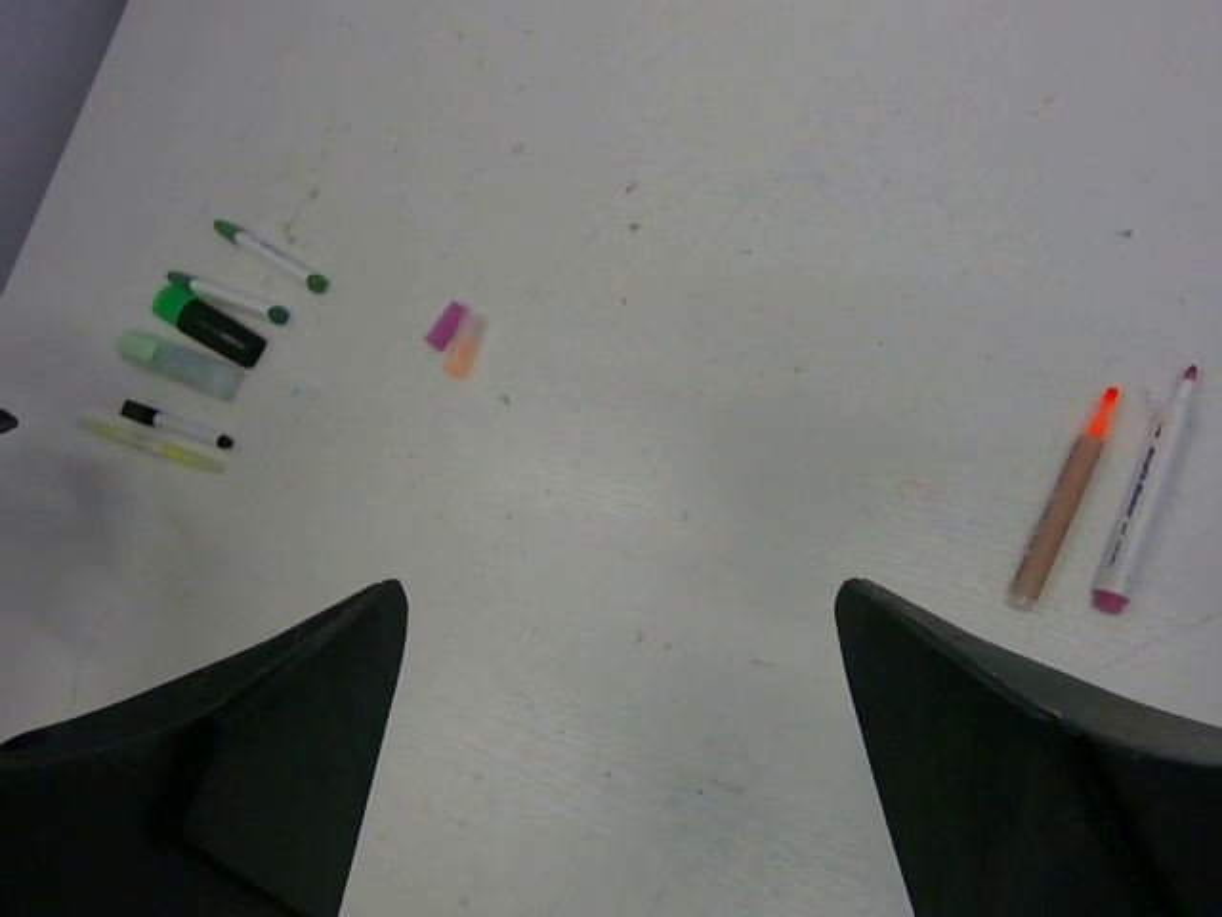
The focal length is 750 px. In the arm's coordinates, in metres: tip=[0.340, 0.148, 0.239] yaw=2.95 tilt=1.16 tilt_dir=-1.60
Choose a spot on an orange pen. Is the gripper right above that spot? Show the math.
Orange pen: at (1066, 495)
Where the gripper would land: (788, 622)
Offset right in the image ~ 0.123 m
Offset up in the image ~ 0.052 m
Image right, in the arm's axes = (cos(yaw), sin(yaw)) = (cos(2.95), sin(2.95)) = (-0.982, 0.190)
Image up, in the arm's axes = (-sin(yaw), cos(yaw)) = (-0.190, -0.982)
Move = offset right * image right + offset up * image up = 0.123 * (-0.982, 0.190) + 0.052 * (-0.190, -0.982) = (-0.131, -0.028) m
New position = tip + move = (0.340, 0.148) + (-0.131, -0.028) = (0.209, 0.120) m
Distance to move = sqrt((-0.131)**2 + (-0.028)**2) = 0.134 m
Lined up (within 0.02 m)? 0.134 >= 0.02, so no
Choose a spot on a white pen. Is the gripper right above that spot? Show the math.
White pen: at (1148, 491)
Where the gripper would land: (788, 622)
Offset right in the image ~ 0.153 m
Offset up in the image ~ 0.051 m
Image right, in the arm's axes = (cos(yaw), sin(yaw)) = (cos(2.95), sin(2.95)) = (-0.982, 0.190)
Image up, in the arm's axes = (-sin(yaw), cos(yaw)) = (-0.190, -0.982)
Move = offset right * image right + offset up * image up = 0.153 * (-0.982, 0.190) + 0.051 * (-0.190, -0.982) = (-0.160, -0.021) m
New position = tip + move = (0.340, 0.148) + (-0.160, -0.021) = (0.180, 0.127) m
Distance to move = sqrt((-0.160)**2 + (-0.021)**2) = 0.161 m
Lined up (within 0.02 m)? 0.161 >= 0.02, so no
